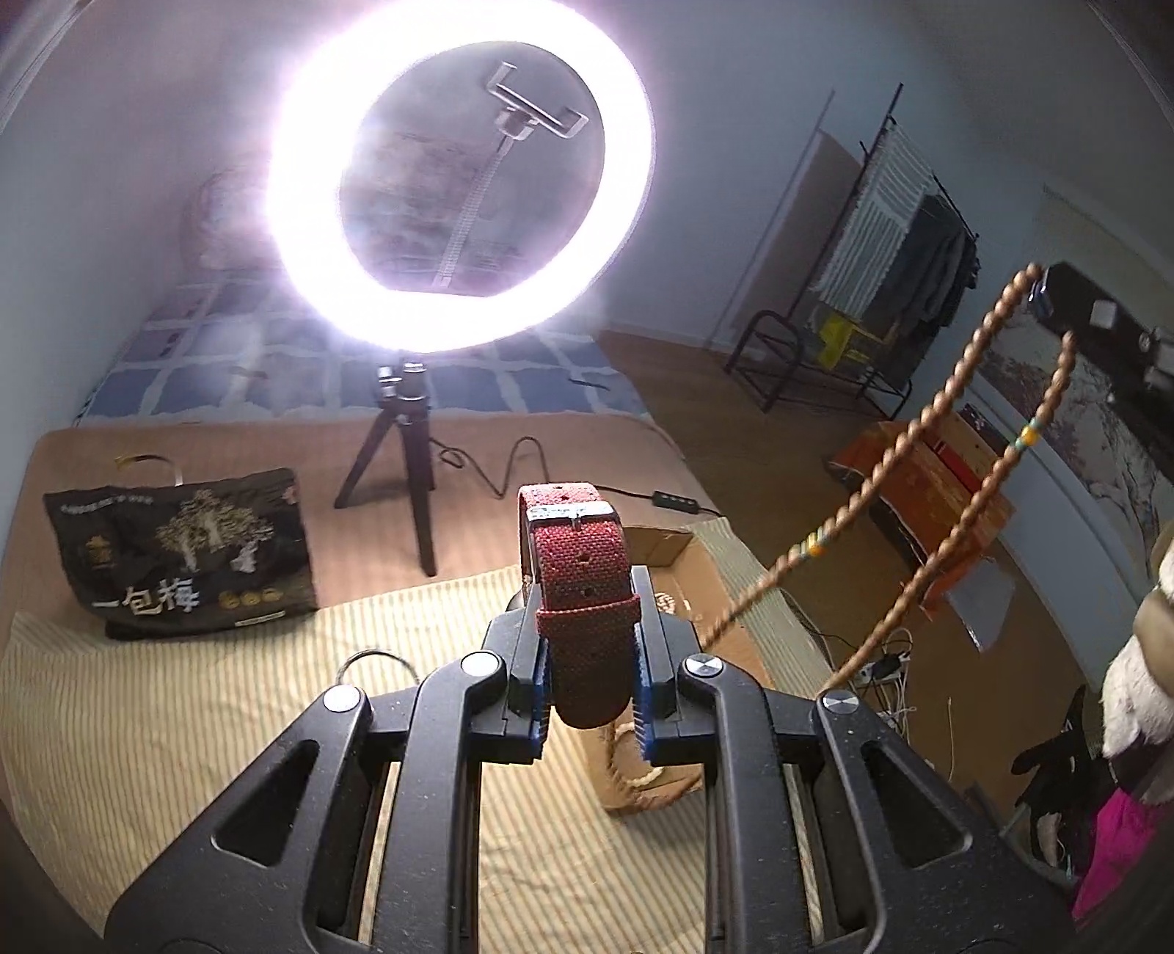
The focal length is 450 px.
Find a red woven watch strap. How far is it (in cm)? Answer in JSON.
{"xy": [588, 614], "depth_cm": 8.6}
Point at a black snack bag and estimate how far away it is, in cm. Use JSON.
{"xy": [210, 571], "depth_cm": 24.2}
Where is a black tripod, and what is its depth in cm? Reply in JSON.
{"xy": [401, 392], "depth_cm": 33.1}
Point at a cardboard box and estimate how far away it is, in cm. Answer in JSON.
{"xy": [687, 581], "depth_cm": 47.9}
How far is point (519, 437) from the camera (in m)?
0.611
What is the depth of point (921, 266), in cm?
157.5
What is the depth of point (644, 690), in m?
0.075
